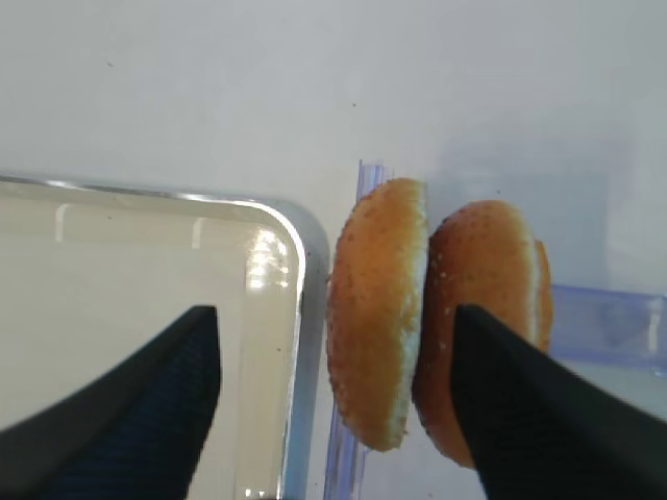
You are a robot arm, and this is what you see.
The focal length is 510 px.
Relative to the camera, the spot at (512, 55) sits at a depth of 23.6 centimeters.
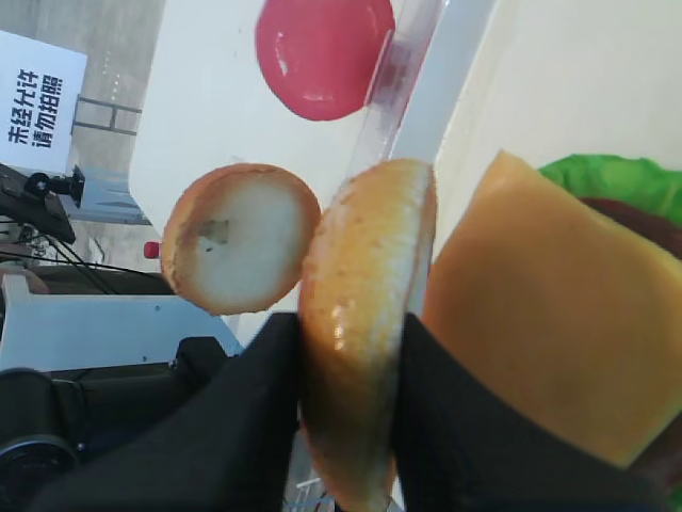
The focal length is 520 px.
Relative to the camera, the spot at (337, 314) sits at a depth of 10.7 centimeters.
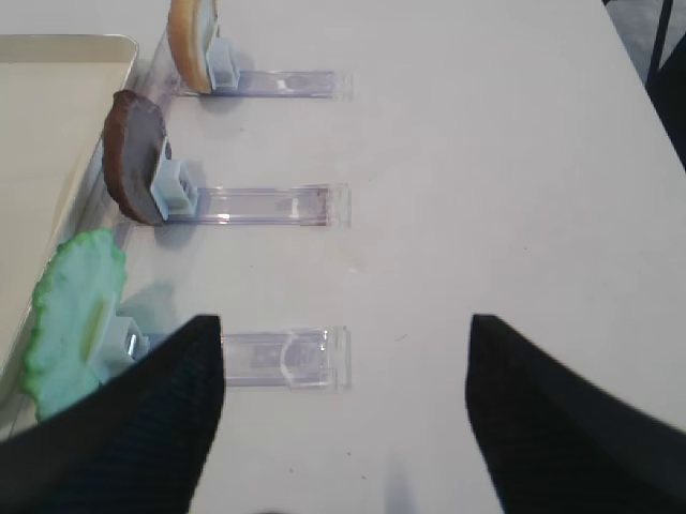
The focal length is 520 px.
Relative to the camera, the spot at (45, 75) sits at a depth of 50.9 centimeters.
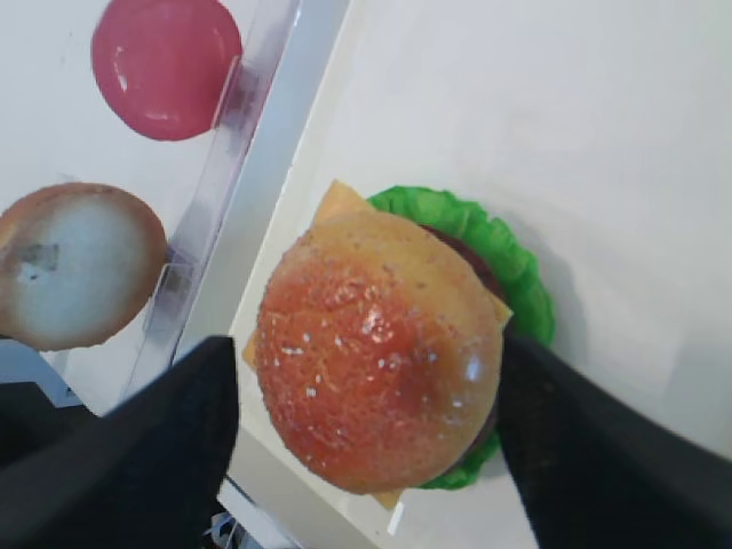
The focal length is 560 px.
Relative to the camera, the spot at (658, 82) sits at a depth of 20.5 centimeters.
